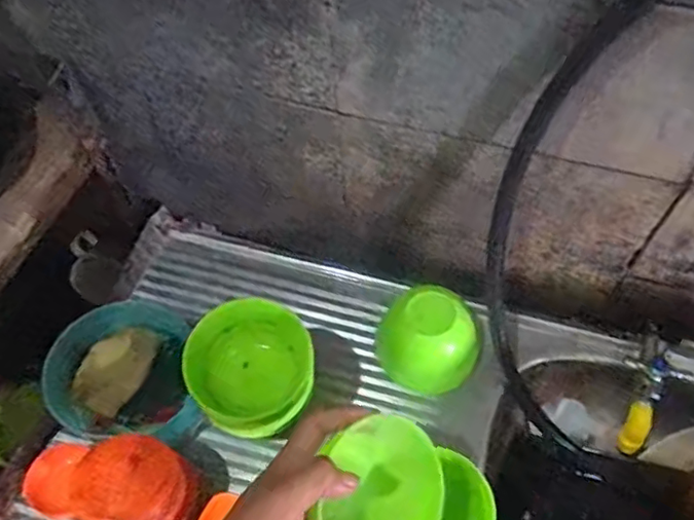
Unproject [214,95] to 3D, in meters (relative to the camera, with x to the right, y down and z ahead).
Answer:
(-0.119, -0.149, 0.580)

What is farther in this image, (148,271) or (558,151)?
(148,271)

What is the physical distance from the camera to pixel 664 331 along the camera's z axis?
26.33 inches

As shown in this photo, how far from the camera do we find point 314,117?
558 millimetres

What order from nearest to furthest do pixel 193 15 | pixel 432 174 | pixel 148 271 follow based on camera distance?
1. pixel 193 15
2. pixel 432 174
3. pixel 148 271

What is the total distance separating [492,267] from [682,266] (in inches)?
7.07

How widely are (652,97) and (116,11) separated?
44.2 centimetres

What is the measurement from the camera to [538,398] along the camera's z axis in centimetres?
74.0

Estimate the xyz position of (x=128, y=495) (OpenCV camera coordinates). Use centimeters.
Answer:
(-18.1, 19.6, 51.7)

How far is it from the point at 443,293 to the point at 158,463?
12.29 inches

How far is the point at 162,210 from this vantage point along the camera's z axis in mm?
763

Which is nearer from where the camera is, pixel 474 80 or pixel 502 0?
pixel 502 0

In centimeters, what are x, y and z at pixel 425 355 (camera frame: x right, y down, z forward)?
(8.2, 9.9, 63.6)

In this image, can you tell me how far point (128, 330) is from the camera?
0.681 meters

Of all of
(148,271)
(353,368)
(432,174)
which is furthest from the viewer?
(148,271)

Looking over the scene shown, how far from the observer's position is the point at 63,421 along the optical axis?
62.6cm

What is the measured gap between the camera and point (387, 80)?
506mm

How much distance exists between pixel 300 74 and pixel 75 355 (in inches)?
14.45

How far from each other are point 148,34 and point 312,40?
0.161m

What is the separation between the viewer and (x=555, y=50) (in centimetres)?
43.2

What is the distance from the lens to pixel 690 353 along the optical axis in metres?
0.676

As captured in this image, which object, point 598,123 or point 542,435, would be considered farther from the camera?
point 542,435

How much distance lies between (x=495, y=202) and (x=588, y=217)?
8.9cm
